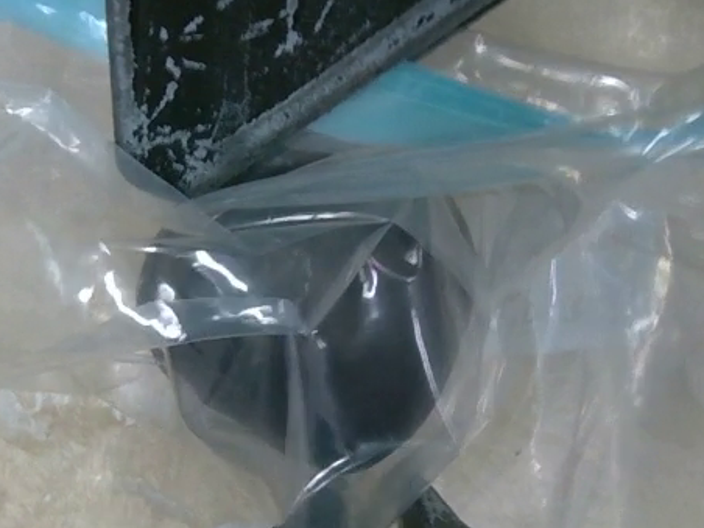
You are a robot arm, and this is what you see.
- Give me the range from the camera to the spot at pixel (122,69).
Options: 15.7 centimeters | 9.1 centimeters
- 9.1 centimeters
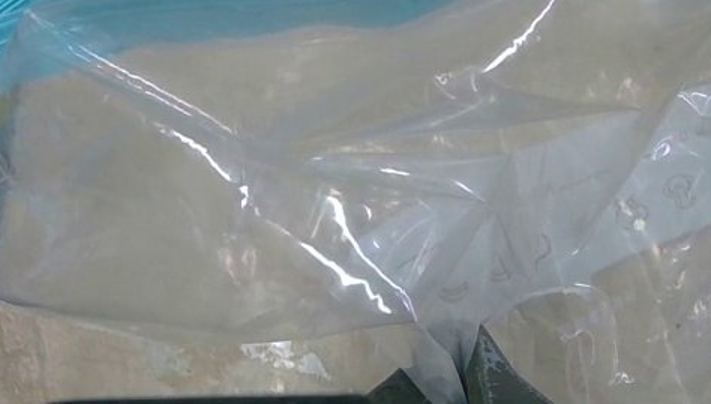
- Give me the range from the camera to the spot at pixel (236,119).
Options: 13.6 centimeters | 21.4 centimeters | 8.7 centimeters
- 21.4 centimeters
